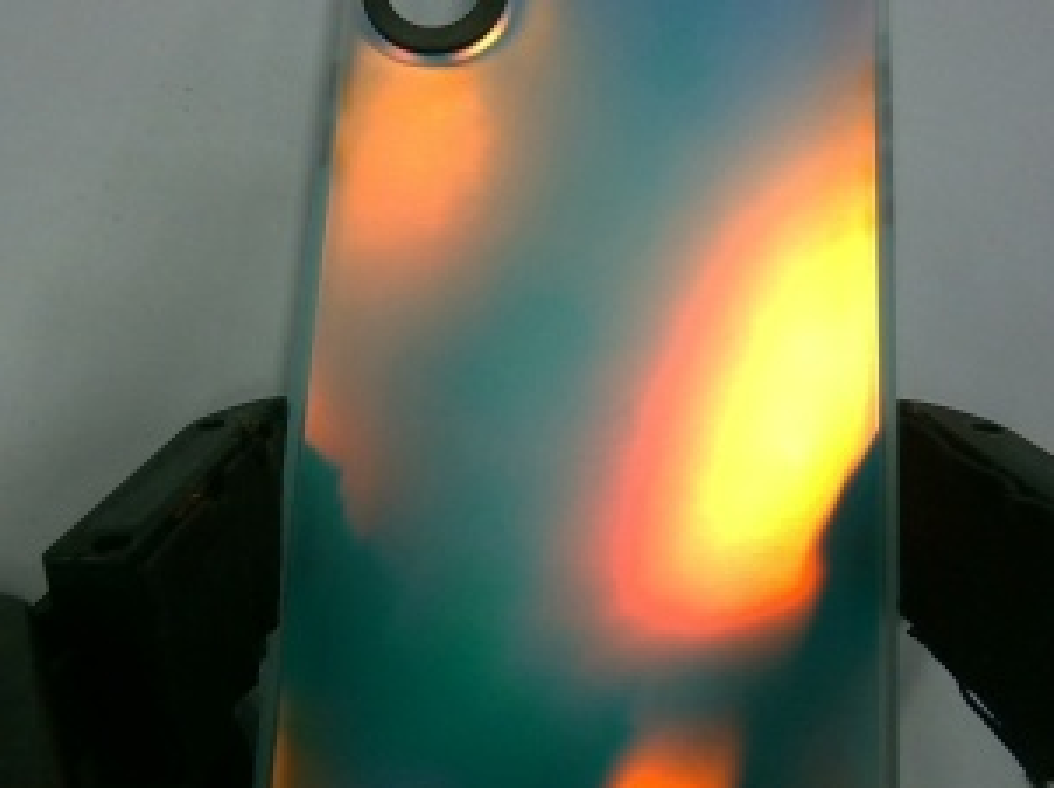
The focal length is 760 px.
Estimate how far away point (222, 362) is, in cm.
10.4
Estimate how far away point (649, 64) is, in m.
0.092
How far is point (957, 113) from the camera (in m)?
0.109
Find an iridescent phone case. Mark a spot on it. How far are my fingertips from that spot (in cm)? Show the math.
Where the fingertips would meet: pixel (579, 471), depth ≈ 11.4 cm
Iridescent phone case: pixel (583, 653), depth ≈ 8.1 cm
Ahead = object depth - fingertip depth = 8.1 - 11.4 = -3.3 cm
Right of the fingertips ≈ -0.2 cm
Down from the fingertips ≈ 1.7 cm
Distance = sqrt(ahead^2 + right^2 + down^2) = sqrt((-3.3)^2 + (-0.2)^2 + 1.7^2) = 3.7 cm
